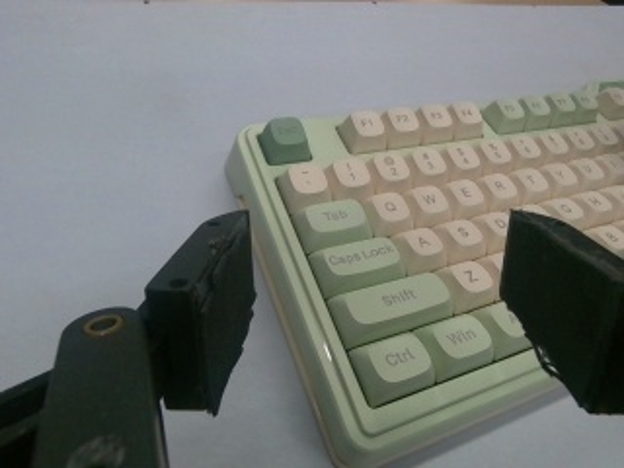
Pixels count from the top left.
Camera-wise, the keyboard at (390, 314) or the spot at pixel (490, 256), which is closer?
the keyboard at (390, 314)
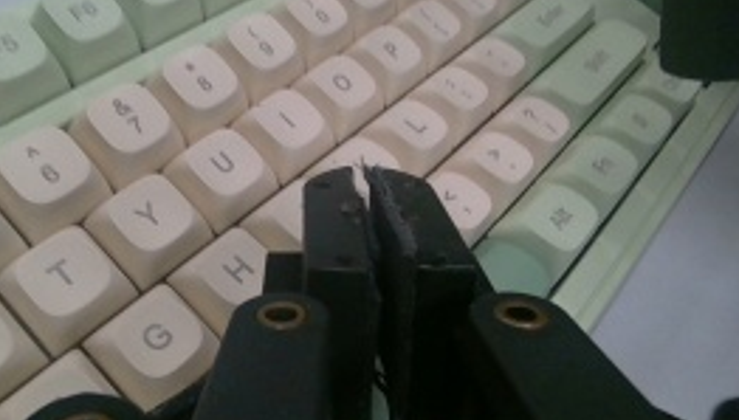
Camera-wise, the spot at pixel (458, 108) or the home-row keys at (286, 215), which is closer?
the home-row keys at (286, 215)
